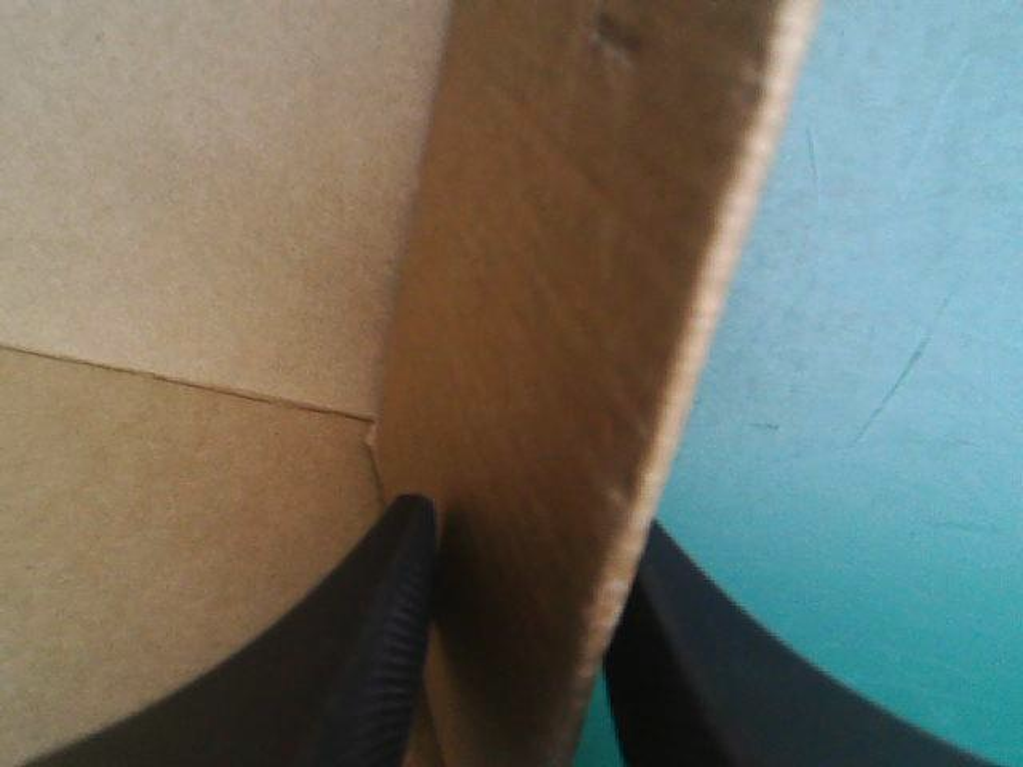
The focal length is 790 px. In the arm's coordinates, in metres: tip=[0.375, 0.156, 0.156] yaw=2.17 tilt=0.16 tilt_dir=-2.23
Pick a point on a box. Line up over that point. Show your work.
Box: at (253, 286)
Spot straight below the gripper: (517, 553)
Offset right in the picture ≈ -0.064 m
Offset up in the picture ≈ 0.030 m
Picture right, in the arm's axes = (cos(yaw), sin(yaw)) = (cos(2.17), sin(2.17)) = (-0.564, 0.826)
Picture up, in the arm's axes = (-sin(yaw), cos(yaw)) = (-0.826, -0.564)
Move = offset right · picture right + offset up · picture up = -0.064 · (-0.564, 0.826) + 0.030 · (-0.826, -0.564) = (0.011, -0.070) m
Goal = tip + move = (0.375, 0.156) + (0.011, -0.070) = (0.386, 0.086) m
Distance to move = √(0.011² + (-0.070)²) = 0.071 m
Already lined up (within 0.02 m)? 0.071 ≥ 0.02, so no
